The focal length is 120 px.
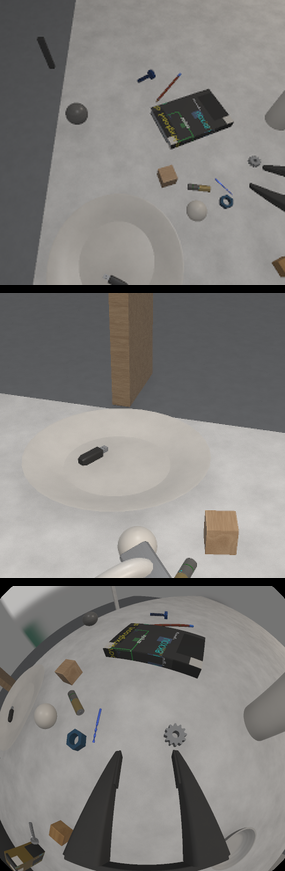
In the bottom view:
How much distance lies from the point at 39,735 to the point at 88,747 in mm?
118

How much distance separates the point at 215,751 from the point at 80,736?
18.1 cm

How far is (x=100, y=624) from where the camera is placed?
27.9cm

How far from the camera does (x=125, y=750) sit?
5.85 inches

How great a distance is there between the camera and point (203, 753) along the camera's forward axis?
14.0 cm

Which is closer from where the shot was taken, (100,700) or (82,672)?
(100,700)

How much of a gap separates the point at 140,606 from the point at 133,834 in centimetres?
71.2

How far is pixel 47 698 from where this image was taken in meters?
0.192

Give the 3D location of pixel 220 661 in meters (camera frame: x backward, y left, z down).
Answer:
(-0.189, -0.167, -0.141)

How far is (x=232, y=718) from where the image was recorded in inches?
5.93

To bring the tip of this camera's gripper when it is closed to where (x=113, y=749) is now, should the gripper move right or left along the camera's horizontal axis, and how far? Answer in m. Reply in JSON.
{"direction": "left", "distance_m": 0.042}

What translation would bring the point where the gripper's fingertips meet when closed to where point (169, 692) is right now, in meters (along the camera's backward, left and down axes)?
(-0.037, -0.035, -0.082)

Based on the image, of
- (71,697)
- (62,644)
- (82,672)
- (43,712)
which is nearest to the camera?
(43,712)

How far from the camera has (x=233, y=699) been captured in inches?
6.31

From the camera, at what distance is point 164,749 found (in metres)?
0.146

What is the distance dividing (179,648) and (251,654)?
280 mm

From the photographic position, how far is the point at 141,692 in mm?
174

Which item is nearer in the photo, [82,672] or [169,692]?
[169,692]

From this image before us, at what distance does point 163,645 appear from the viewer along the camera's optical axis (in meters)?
0.176

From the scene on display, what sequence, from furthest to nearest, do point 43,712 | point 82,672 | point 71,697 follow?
point 82,672 > point 71,697 > point 43,712

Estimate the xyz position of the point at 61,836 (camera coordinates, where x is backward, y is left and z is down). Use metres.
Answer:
(-0.088, 0.110, 0.147)

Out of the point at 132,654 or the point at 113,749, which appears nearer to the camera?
the point at 113,749

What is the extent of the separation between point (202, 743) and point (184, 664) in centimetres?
12.1

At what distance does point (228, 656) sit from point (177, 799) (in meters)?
0.312

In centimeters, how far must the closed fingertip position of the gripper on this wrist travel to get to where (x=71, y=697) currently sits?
14.6

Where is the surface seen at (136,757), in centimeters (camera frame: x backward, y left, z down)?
(-14.5, 0.8, 3.5)
